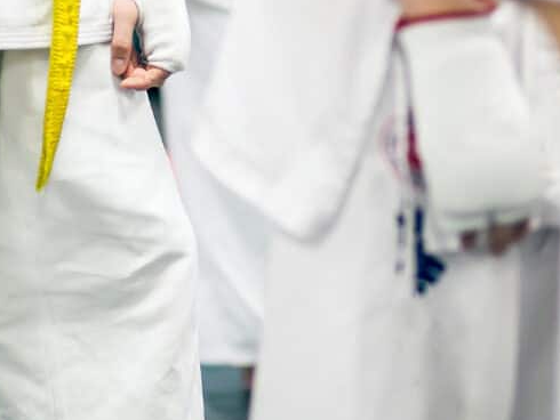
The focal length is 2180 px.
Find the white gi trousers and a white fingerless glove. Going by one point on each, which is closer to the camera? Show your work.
White gi trousers: at (207, 196), depth ≈ 375.1 cm
White fingerless glove: at (471, 124), depth ≈ 178.0 cm
Compare the depths: 178.0 < 375.1
Answer: white fingerless glove
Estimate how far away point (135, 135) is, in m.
2.406
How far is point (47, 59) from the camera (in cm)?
233.7
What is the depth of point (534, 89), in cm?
185.3
